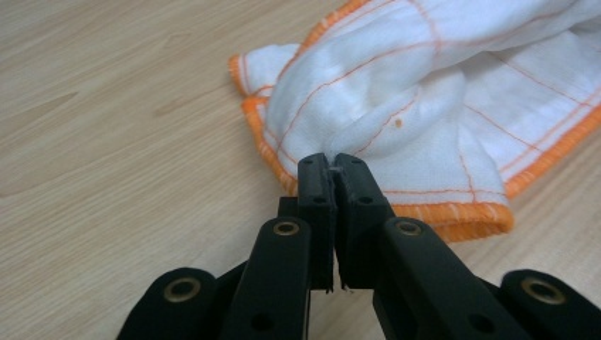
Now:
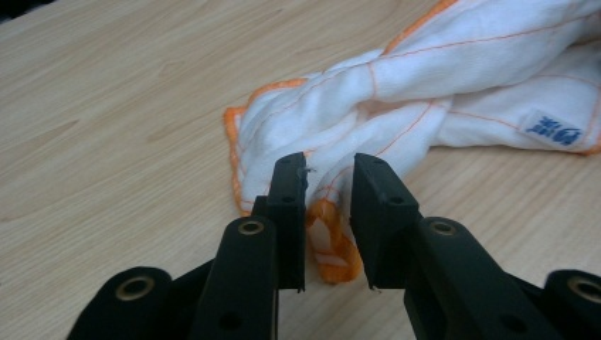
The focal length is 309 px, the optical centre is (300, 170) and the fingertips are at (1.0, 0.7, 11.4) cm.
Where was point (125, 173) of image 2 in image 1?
[130, 148]
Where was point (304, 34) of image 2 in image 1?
[318, 9]
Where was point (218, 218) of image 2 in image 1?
[233, 197]
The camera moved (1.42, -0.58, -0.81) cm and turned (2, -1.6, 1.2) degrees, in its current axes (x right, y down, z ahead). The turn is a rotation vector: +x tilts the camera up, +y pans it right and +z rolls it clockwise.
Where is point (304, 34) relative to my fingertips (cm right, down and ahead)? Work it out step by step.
Same point in image 1: (318, 9)
Lens distortion: small
With the camera's turn undone = (318, 9) rotated by (-2, 1.6, -1.2) degrees = (323, 22)
Parallax in x = 323 - 304 = 19 px
Pixels from centre = 323 - 300 = 23 px
Depth = (focal length * move right - pixels from centre * move ahead) / parallax = (309 * 1.42 - 23 * (-0.81)) / 19 = (438.78 - (-18.63)) / 19 = 457.41 / 19 = 24.1 cm
Right of the camera = (x - centre x) * depth / focal length = (304 - 300) * 24.1 / 309 = 0.3 cm
Down from the camera = (y - centre y) * depth / focal length = (34 - 170) * 24.1 / 309 = -10.6 cm
Offset = (right, down, depth) - fingertips = (0.3, -10.6, 24.1) - (1.0, 0.7, 11.4) = (-0.7, -11.3, 12.7) cm
Between the fingers? no
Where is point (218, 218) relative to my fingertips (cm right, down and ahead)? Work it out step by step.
Same point in image 1: (233, 197)
Lens distortion: small
With the camera's turn undone = (233, 197) rotated by (-2, 1.6, -1.2) degrees = (242, 209)
Parallax in x = 242 - 218 = 24 px
Pixels from centre = 242 - 300 = -58 px
Depth = (focal length * move right - pixels from centre * move ahead) / parallax = (309 * 1.42 - (-58) * (-0.81)) / 24 = (438.78 - 46.98) / 24 = 391.8 / 24 = 16.3 cm
Right of the camera = (x - centre x) * depth / focal length = (218 - 300) * 16.3 / 309 = -4.3 cm
Down from the camera = (y - centre y) * depth / focal length = (218 - 170) * 16.3 / 309 = 2.5 cm
Offset = (right, down, depth) - fingertips = (-4.3, 2.5, 16.3) - (1.0, 0.7, 11.4) = (-5.3, 1.8, 4.9) cm
Between the fingers? no
